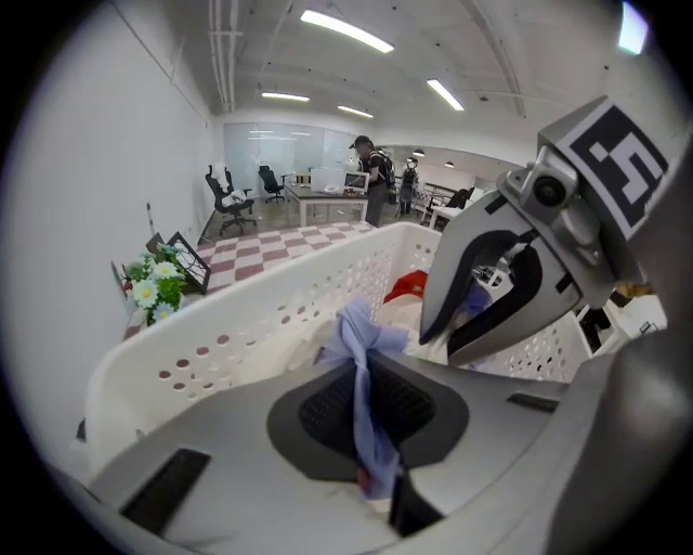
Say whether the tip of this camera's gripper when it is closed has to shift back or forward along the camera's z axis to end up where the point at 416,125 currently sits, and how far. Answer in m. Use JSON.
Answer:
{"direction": "forward", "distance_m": 3.523}

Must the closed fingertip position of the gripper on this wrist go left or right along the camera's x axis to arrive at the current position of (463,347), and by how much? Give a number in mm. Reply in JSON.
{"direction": "right", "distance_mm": 56}

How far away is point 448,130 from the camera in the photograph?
3.162 m

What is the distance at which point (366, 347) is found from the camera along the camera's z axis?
0.331ft

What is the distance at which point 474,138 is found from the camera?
282.7cm

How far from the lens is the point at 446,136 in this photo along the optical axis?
328.4 centimetres

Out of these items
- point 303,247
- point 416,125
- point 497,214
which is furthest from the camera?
point 416,125

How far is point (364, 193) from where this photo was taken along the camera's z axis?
6.217 ft

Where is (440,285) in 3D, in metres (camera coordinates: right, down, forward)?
(0.053, 0.009, 0.101)

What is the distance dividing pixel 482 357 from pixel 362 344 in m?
0.076

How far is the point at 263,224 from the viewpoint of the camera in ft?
8.698

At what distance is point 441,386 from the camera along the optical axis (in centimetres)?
5.7

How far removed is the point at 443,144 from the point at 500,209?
5306mm

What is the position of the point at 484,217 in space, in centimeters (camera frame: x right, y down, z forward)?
(8.2, -3.6, 8.8)

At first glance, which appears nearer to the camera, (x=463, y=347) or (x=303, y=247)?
(x=463, y=347)

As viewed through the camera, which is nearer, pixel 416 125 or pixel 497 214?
pixel 497 214

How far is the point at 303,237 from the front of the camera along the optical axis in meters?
0.645

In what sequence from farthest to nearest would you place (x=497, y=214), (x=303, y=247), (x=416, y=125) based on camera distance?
1. (x=416, y=125)
2. (x=303, y=247)
3. (x=497, y=214)

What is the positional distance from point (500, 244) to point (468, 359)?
0.079 meters

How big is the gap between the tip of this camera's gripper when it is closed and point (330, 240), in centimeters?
59.0

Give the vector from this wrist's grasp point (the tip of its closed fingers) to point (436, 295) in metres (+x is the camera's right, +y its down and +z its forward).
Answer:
(0.043, -0.038, -0.009)

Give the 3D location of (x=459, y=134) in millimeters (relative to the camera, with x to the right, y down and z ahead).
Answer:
(2579, -3529, 3040)

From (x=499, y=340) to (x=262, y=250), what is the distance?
63.0cm

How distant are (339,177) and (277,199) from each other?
3417 mm

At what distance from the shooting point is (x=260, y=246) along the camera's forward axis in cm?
54.9

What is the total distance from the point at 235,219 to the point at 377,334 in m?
3.177

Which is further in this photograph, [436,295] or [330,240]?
[330,240]
